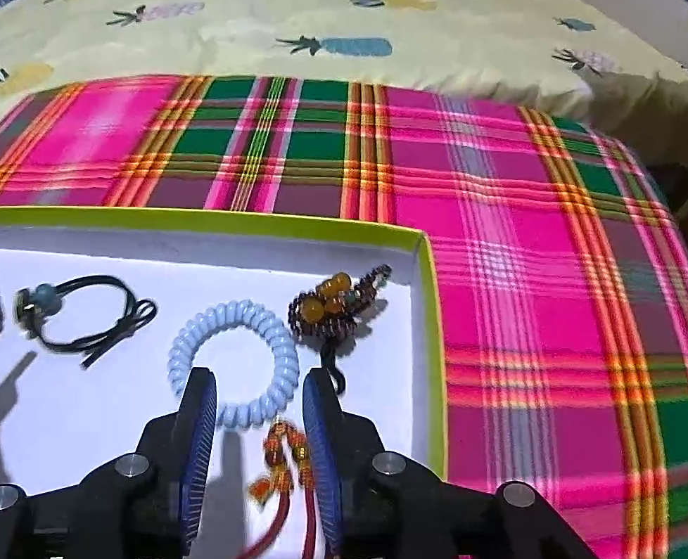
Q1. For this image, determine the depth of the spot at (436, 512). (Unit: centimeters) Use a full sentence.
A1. The range from the camera to the spot at (436, 512) is 6.6 cm.

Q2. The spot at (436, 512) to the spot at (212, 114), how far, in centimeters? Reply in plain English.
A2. Straight-line distance, the spot at (436, 512) to the spot at (212, 114): 29.9 cm.

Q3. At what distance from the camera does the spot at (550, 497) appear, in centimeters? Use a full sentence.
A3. In this image, the depth of the spot at (550, 497) is roughly 14.7 cm.

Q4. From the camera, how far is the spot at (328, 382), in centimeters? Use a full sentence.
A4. The depth of the spot at (328, 382) is 11.3 cm.

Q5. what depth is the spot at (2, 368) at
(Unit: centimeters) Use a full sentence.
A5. The depth of the spot at (2, 368) is 15.3 cm.

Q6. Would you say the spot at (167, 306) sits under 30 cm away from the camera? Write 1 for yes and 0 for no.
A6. 1

